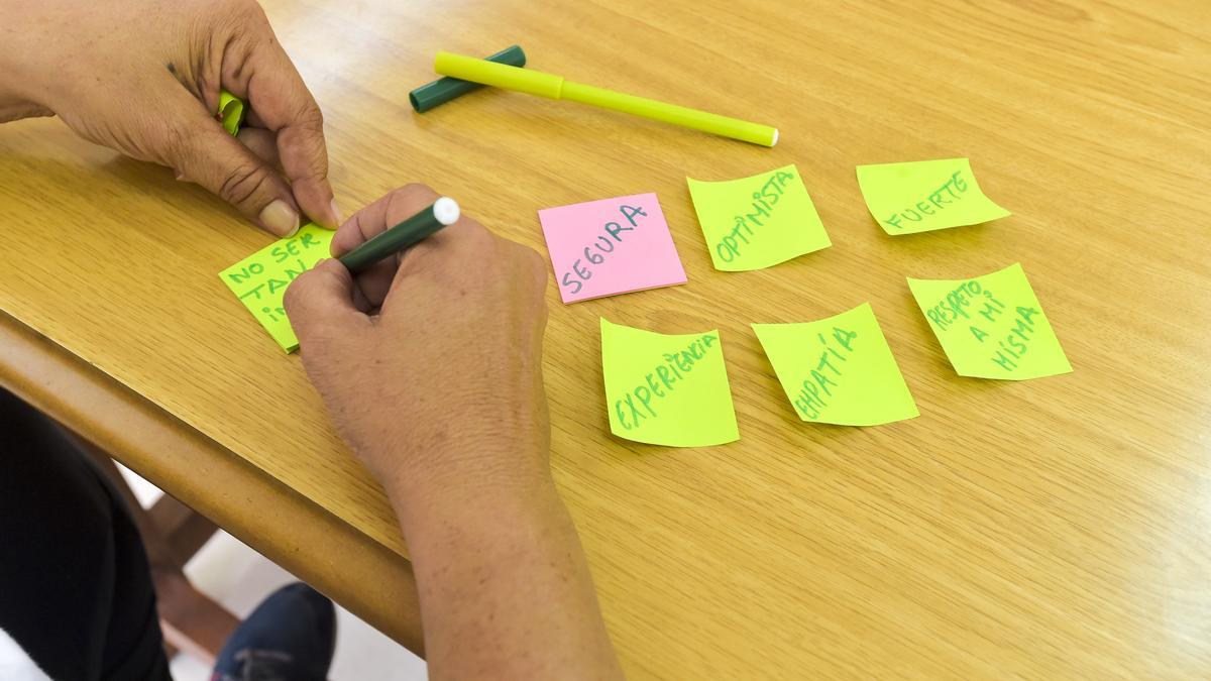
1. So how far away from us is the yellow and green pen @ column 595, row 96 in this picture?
45.3 cm
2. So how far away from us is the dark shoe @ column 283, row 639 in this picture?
69.4 cm
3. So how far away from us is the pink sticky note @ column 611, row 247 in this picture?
41.5 cm
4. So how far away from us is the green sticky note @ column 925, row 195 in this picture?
43.5 cm
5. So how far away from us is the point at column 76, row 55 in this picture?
39.5 cm
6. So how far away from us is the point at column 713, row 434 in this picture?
37.1 cm
